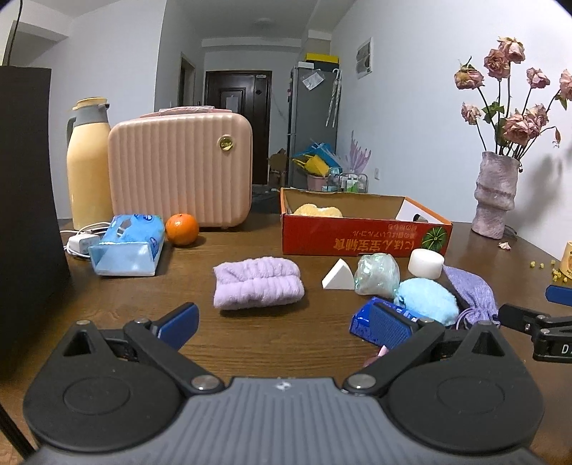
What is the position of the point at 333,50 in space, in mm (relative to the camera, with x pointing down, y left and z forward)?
(-2481, -637, 2848)

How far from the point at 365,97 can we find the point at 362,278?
2216 mm

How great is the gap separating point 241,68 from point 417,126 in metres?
3.808

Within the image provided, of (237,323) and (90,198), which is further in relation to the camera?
(90,198)

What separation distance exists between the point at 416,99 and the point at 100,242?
1.638 metres

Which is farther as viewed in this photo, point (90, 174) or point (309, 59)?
point (309, 59)

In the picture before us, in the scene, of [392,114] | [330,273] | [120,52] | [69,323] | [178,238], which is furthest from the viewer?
[120,52]

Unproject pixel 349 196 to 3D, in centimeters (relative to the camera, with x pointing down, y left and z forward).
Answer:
(-10.4, -15.9, 63.5)

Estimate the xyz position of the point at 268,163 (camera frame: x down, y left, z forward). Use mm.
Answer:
(-1331, 287, 4577)

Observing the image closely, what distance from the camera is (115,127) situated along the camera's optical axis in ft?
1.373

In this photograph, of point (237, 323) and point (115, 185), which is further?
point (115, 185)

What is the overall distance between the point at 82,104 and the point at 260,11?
344.3 cm

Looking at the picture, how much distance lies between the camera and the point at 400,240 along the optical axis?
44.2 centimetres

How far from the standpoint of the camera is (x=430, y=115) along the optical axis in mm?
1166

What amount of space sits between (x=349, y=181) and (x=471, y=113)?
1.409 meters

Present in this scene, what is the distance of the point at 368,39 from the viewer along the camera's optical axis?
1.784 meters

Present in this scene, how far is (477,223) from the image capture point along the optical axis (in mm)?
626

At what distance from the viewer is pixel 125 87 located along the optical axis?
2.043 meters

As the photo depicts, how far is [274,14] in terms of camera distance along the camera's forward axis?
2646 millimetres

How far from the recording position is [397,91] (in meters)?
1.483

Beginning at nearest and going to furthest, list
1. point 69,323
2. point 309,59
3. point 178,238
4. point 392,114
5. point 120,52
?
point 69,323 → point 178,238 → point 392,114 → point 120,52 → point 309,59

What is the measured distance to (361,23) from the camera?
6.094 feet

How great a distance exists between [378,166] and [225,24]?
3254mm
